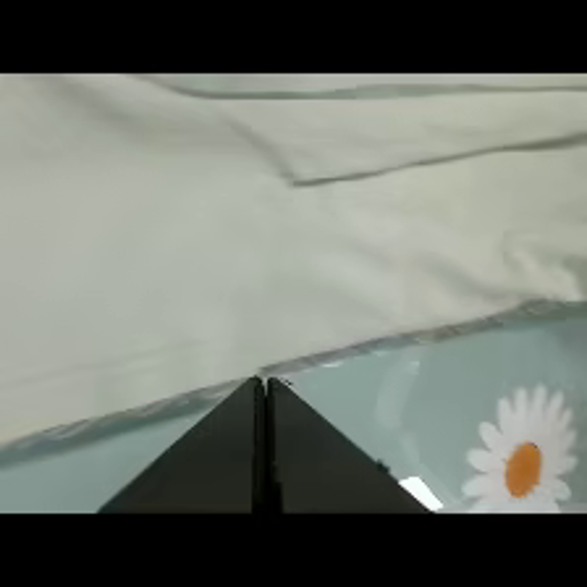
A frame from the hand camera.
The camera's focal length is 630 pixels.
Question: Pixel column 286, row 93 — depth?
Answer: 306 mm

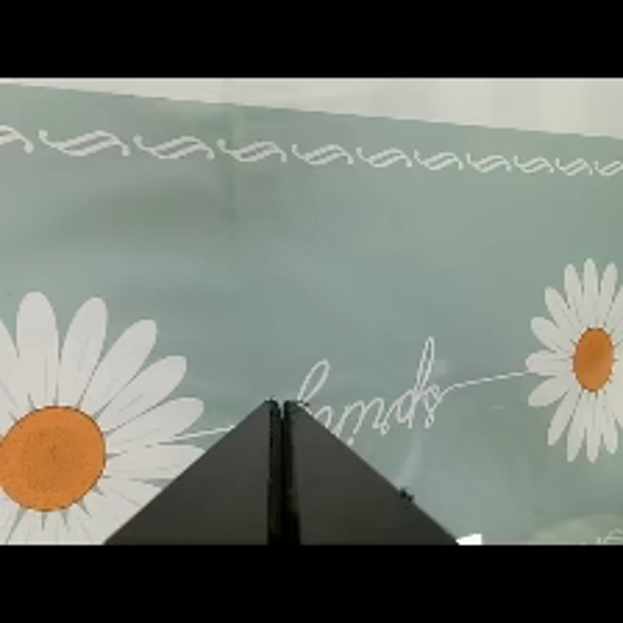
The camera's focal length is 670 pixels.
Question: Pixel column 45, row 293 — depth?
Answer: 239 mm

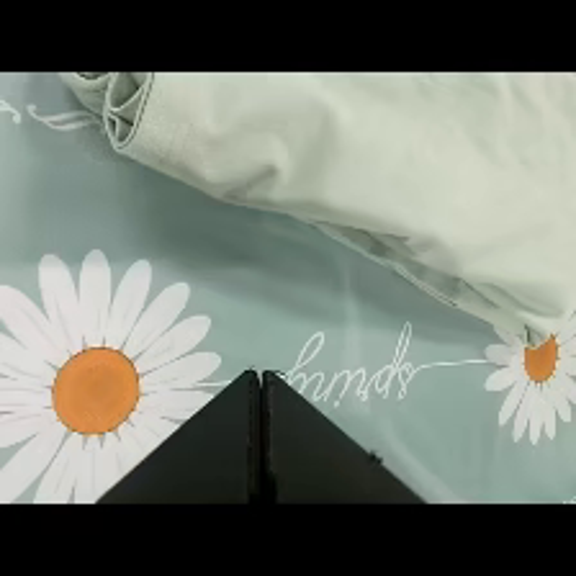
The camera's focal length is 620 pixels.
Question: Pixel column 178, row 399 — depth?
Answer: 287 mm

